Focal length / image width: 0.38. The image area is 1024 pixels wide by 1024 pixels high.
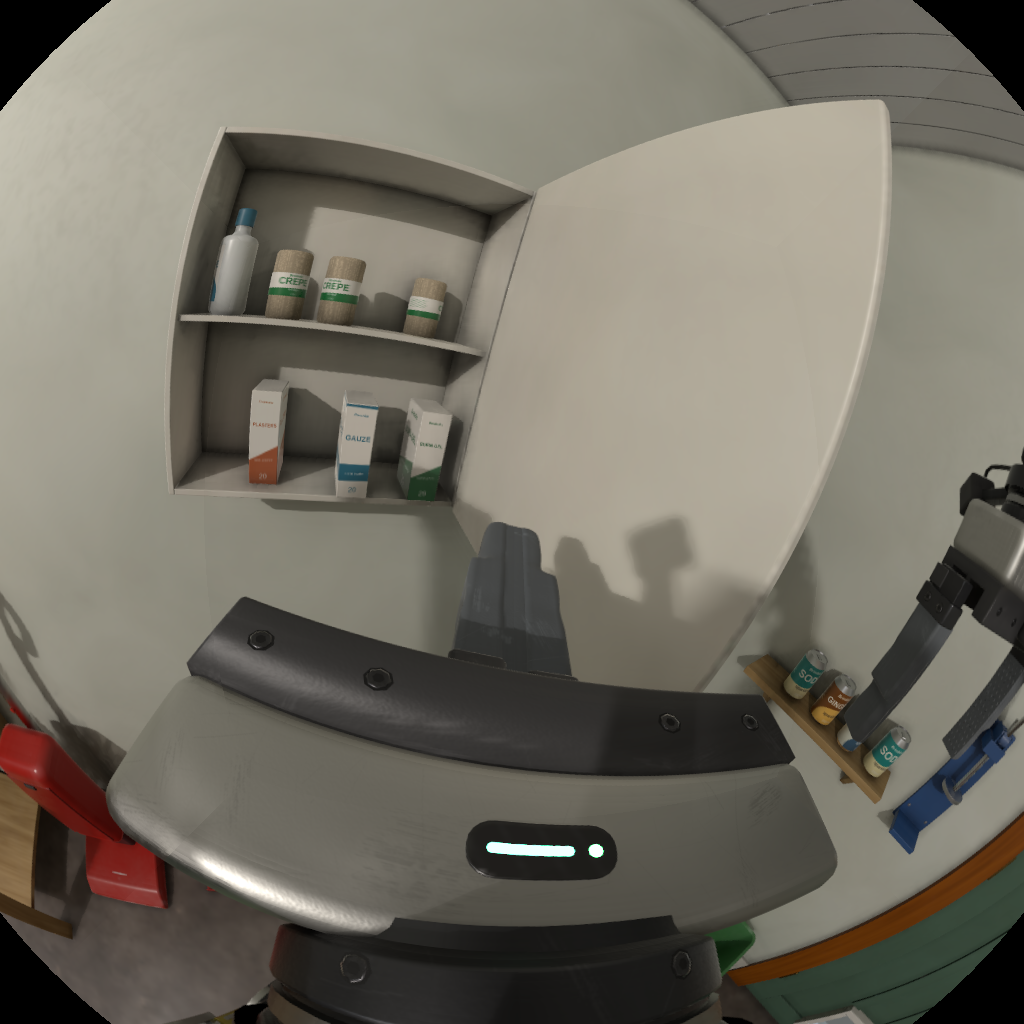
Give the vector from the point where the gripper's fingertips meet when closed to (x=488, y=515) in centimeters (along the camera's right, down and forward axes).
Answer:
(-2.1, -1.0, 22.9)

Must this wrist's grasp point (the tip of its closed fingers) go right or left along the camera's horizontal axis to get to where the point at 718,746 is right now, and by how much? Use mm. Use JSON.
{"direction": "right", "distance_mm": 39}

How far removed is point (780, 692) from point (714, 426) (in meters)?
0.892

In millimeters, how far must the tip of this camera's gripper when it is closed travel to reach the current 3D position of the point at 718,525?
95

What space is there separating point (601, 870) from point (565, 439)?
25.8cm

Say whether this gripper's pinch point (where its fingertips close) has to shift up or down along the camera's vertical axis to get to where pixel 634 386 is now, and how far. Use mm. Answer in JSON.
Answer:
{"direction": "up", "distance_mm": 86}

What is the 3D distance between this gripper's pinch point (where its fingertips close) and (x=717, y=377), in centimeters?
12.5

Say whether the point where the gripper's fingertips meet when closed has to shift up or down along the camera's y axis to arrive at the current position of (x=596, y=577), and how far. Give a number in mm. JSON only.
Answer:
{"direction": "down", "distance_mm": 26}

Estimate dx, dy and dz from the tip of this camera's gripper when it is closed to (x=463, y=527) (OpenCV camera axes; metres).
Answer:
(-0.053, 0.004, 0.289)

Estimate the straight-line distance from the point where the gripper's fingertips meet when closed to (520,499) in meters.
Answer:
0.175

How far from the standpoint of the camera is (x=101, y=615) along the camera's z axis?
0.415 meters

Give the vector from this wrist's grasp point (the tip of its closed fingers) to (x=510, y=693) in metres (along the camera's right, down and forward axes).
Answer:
(0.001, 0.016, -0.093)

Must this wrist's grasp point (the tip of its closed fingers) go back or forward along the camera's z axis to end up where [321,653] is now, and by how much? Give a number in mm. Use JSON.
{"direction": "back", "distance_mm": 97}

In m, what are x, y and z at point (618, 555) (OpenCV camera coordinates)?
(0.061, 0.025, 0.217)

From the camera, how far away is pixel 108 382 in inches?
12.06

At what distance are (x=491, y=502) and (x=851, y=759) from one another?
95.6cm

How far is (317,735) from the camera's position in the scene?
0.135 feet

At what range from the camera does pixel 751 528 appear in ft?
0.470

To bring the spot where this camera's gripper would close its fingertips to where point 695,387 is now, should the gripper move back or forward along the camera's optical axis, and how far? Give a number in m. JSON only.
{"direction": "forward", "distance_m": 0.019}

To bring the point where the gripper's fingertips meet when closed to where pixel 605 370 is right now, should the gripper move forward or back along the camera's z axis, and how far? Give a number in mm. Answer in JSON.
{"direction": "forward", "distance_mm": 82}
